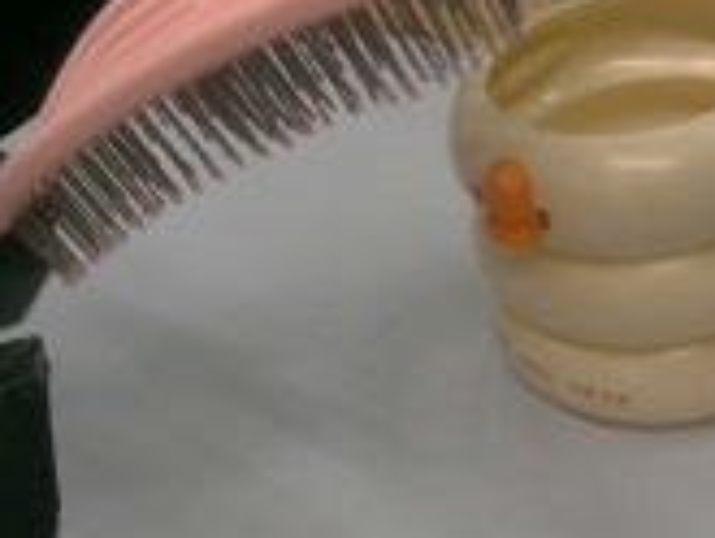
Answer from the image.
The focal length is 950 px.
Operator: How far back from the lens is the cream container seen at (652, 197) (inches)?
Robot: It's 8.6 inches away.
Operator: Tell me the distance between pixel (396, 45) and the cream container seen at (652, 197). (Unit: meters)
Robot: approx 0.074 meters
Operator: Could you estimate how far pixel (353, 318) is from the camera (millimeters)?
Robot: Approximately 356 millimeters.
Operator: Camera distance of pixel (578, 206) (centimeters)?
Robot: About 22.5 centimeters.
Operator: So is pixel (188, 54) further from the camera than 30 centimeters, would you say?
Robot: no
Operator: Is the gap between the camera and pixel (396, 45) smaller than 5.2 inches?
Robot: no
